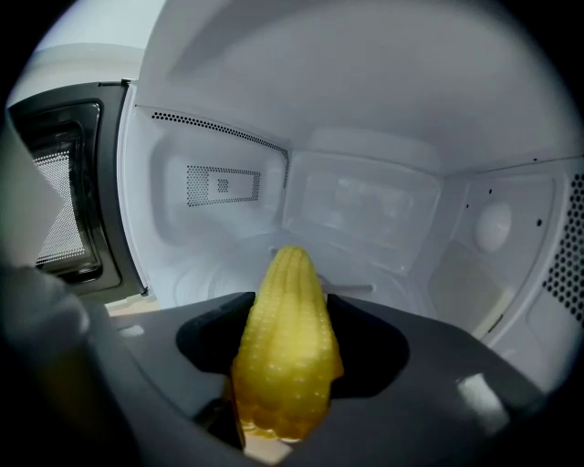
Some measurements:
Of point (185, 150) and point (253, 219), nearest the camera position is point (185, 150).
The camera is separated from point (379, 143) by 17.7 centimeters.
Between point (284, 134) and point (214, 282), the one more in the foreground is point (214, 282).
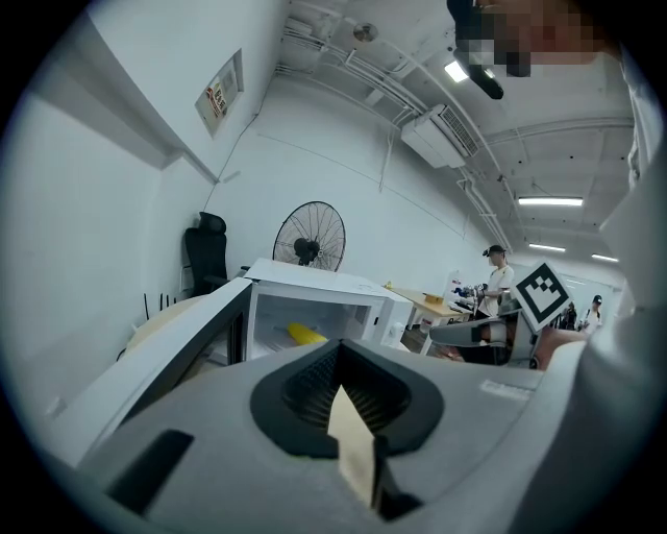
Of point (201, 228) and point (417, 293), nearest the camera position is point (201, 228).
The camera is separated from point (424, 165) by 219.8 centimeters.
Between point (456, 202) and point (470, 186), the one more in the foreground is point (470, 186).
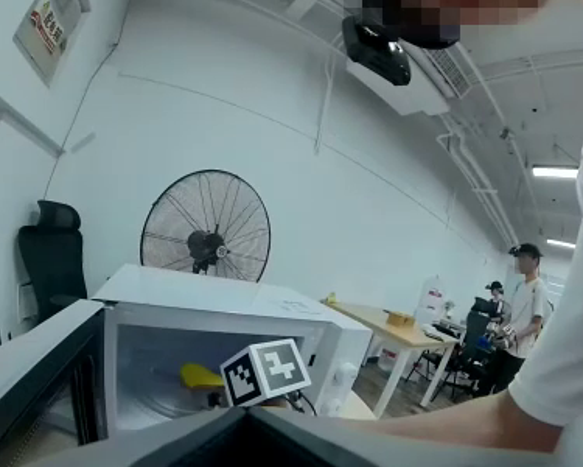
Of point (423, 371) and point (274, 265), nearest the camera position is point (274, 265).
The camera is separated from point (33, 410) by 6.3 centimeters.
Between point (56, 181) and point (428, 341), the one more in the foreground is point (56, 181).
